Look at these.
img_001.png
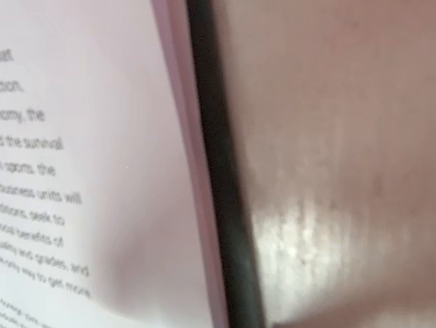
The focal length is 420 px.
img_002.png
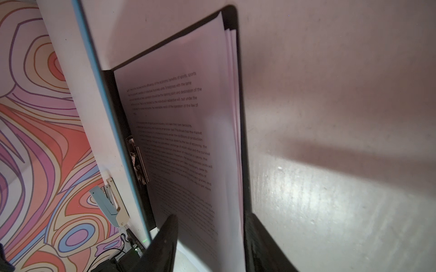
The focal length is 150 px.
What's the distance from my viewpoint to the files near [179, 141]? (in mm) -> about 178mm
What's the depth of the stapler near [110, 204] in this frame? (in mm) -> about 487mm
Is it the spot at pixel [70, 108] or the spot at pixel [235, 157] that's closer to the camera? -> the spot at pixel [235, 157]
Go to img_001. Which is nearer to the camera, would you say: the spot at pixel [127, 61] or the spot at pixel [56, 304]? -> the spot at pixel [127, 61]
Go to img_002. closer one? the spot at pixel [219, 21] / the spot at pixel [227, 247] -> the spot at pixel [219, 21]
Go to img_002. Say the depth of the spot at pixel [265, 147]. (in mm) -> about 113mm
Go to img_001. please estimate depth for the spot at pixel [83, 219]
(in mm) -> about 97mm
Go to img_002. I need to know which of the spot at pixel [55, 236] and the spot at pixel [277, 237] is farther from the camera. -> the spot at pixel [55, 236]
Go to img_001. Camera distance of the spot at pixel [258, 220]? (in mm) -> about 85mm
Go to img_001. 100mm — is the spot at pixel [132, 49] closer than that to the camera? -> yes
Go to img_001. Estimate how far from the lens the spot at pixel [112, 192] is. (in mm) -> about 89mm
